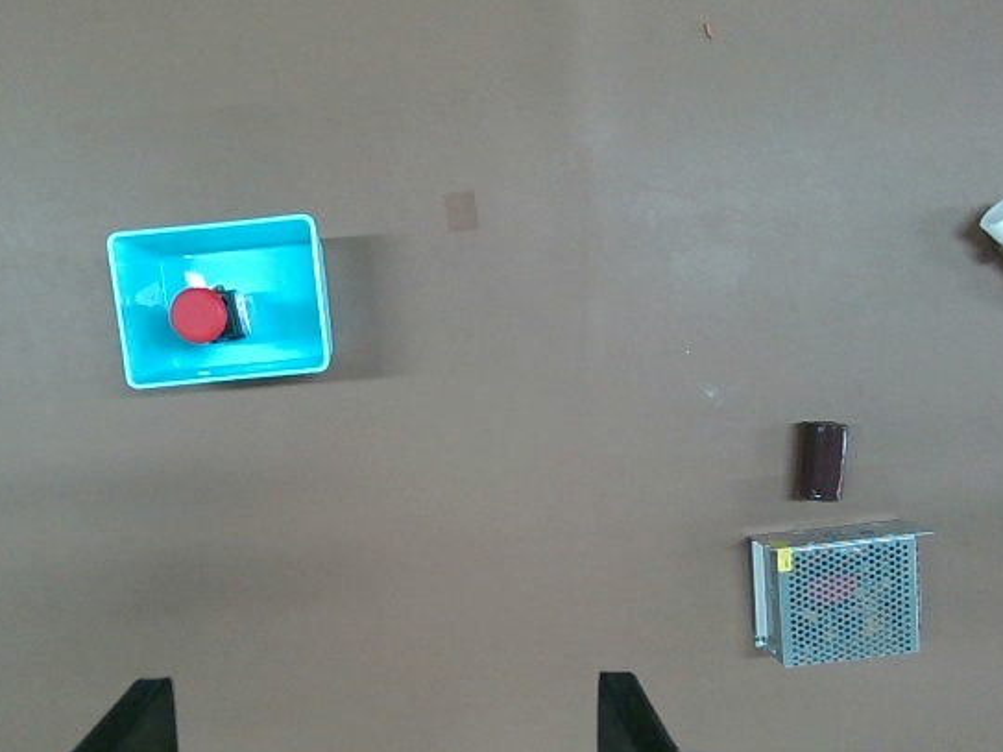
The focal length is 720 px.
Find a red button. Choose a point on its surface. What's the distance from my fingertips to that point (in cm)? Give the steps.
Where the fingertips would meet: pixel (391, 692), depth ≈ 16.4 cm
Red button: pixel (198, 313), depth ≈ 48.6 cm
Ahead = object depth − fingertip depth = 48.6 − 16.4 = 32.2 cm
Right of the fingertips ≈ -15.1 cm
Down from the fingertips ≈ -13.6 cm
Distance = √(ahead² + right² + down²) = √(32.2² + (-15.1)² + (-13.6)²) = 38.1 cm
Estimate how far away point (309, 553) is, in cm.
58.7
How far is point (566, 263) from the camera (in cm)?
56.0
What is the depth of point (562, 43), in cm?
53.9
